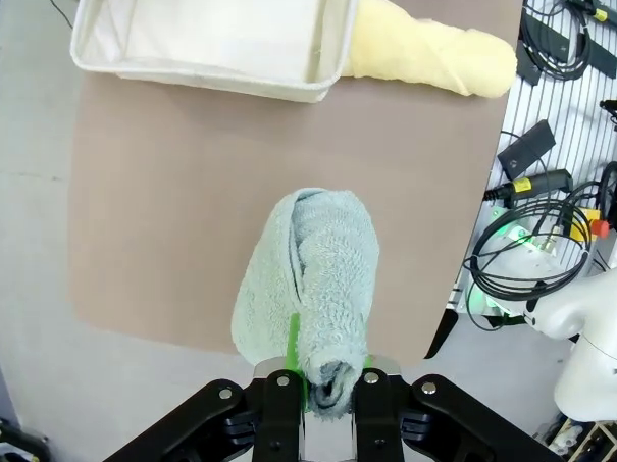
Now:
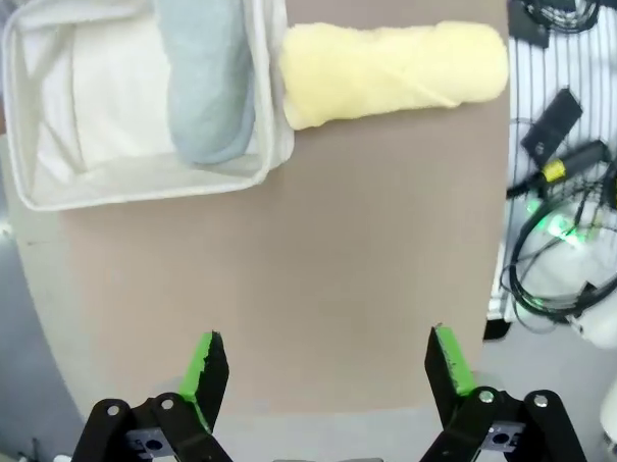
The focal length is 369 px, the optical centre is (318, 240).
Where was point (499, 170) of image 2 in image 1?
[485, 161]
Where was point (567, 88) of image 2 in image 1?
[546, 121]
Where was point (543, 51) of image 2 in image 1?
[532, 86]
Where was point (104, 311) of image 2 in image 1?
[90, 210]
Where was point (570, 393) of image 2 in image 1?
hidden
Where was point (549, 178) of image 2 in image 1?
[517, 190]
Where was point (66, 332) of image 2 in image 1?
[1, 269]
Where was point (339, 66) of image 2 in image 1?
[394, 32]
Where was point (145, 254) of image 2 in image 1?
[156, 157]
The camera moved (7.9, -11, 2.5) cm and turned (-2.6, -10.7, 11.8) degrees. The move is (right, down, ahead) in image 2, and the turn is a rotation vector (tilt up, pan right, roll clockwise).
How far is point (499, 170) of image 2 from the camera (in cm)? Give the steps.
Match in image 1: (485, 161)
Lens distortion: too large to triangulate
Depth: about 42.0 cm
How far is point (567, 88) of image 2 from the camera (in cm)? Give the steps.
Match in image 1: (546, 121)
Lens distortion: too large to triangulate
Depth: about 50.9 cm
